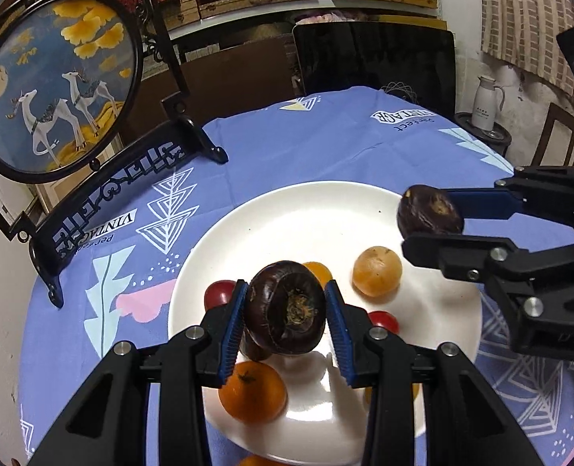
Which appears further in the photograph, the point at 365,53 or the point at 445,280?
the point at 365,53

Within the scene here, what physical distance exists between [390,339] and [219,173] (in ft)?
1.19

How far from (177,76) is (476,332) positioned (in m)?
0.51

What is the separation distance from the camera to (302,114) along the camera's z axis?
0.47 meters

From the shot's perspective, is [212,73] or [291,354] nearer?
[291,354]

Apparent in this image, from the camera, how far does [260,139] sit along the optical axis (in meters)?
0.43

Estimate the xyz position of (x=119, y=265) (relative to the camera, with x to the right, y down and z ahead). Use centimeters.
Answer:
(-22.6, 4.5, 27.4)

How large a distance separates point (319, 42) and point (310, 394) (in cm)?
113.3

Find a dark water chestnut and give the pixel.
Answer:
(285, 307)

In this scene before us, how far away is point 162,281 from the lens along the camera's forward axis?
0.813ft

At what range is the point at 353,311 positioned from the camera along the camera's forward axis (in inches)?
3.65

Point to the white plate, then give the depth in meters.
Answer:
[309, 212], 0.259 meters

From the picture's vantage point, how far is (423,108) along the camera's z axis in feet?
1.42

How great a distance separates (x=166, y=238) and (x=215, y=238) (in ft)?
0.35

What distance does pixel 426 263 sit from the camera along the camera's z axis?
101mm

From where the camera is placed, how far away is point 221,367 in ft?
0.21

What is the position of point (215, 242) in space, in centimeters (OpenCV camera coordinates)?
(-7.0, 0.9, 23.3)

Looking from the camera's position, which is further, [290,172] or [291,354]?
[290,172]

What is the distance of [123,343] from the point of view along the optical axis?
0.06 m
